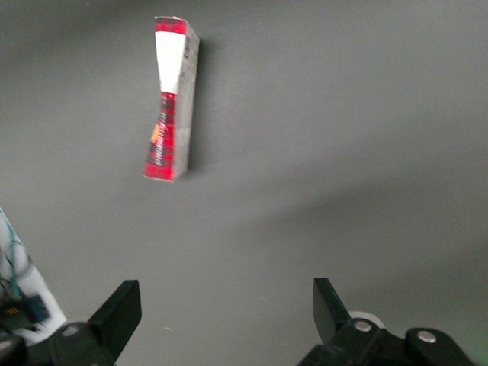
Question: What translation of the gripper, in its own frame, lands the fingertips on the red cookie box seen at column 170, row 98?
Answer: 8.6 centimetres left, 12.9 centimetres up, 25.0 centimetres forward

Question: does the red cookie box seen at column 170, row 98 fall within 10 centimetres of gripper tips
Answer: No

